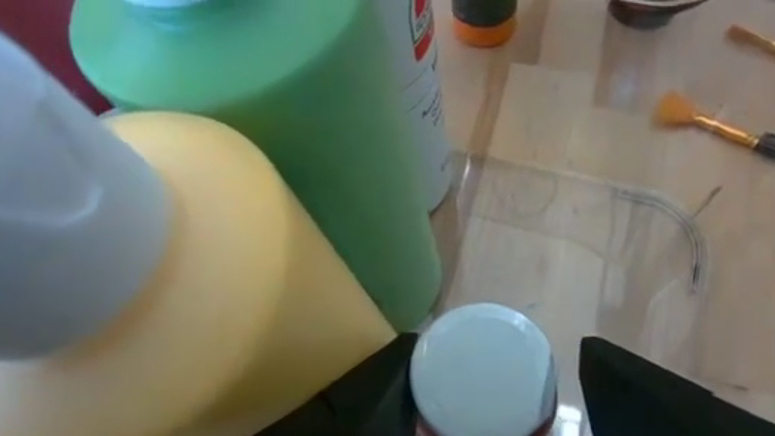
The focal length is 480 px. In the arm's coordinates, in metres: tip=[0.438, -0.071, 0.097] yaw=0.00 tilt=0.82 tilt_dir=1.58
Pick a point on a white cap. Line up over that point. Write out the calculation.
White cap: pixel (74, 209)
Going straight down, the gripper lands at: (501, 355)
Error right in the image ≈ -0.040 m
Error up in the image ≈ -0.011 m, after correcting for the viewing angle (in raw pixels, the point is above the landing spot)
Image right, in the arm's axes = (cos(yaw), sin(yaw)) = (cos(0.00), sin(0.00)) = (1.000, 0.000)
Image up, in the arm's axes = (-sin(yaw), cos(yaw)) = (0.000, 1.000)
Move = error right × image right + error up × image up = -0.040 × (1.000, 0.000) + (-0.011) × (0.000, 1.000) = (-0.040, -0.011) m
New position = tip + move = (0.438, -0.071) + (-0.040, -0.011) = (0.398, -0.082) m
Distance to move = √((-0.040)² + (-0.011)²) = 0.041 m
Lined up before moving (within 0.02 m)? 0.041 ≥ 0.02, so no
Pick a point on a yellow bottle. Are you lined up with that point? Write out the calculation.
Yellow bottle: pixel (161, 349)
Going straight down, the gripper lands at: (501, 355)
Error right in the image ≈ -0.041 m
Error up in the image ≈ -0.017 m
Image right, in the arm's axes = (cos(yaw), sin(yaw)) = (cos(0.00), sin(0.00)) = (1.000, 0.000)
Image up, in the arm's axes = (-sin(yaw), cos(yaw)) = (0.000, 1.000)
Move = error right × image right + error up × image up = -0.041 × (1.000, 0.000) + (-0.017) × (0.000, 1.000) = (-0.041, -0.017) m
New position = tip + move = (0.438, -0.071) + (-0.041, -0.017) = (0.397, -0.088) m
Distance to move = √((-0.041)² + (-0.017)²) = 0.044 m
Lined up (within 0.02 m)? 0.044 ≥ 0.02, so no
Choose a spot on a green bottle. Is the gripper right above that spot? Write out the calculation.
Green bottle: pixel (272, 65)
Going straight down, the gripper lands at: (501, 355)
Error right in the image ≈ -0.036 m
Error up in the image ≈ 0.026 m
Image right, in the arm's axes = (cos(yaw), sin(yaw)) = (cos(0.00), sin(0.00)) = (1.000, 0.000)
Image up, in the arm's axes = (-sin(yaw), cos(yaw)) = (0.000, 1.000)
Move = error right × image right + error up × image up = -0.036 × (1.000, 0.000) + 0.026 × (0.000, 1.000) = (-0.036, 0.026) m
New position = tip + move = (0.438, -0.071) + (-0.036, 0.026) = (0.402, -0.045) m
Distance to move = √((-0.036)² + 0.026²) = 0.044 m
Lined up (within 0.02 m)? 0.044 ≥ 0.02, so no
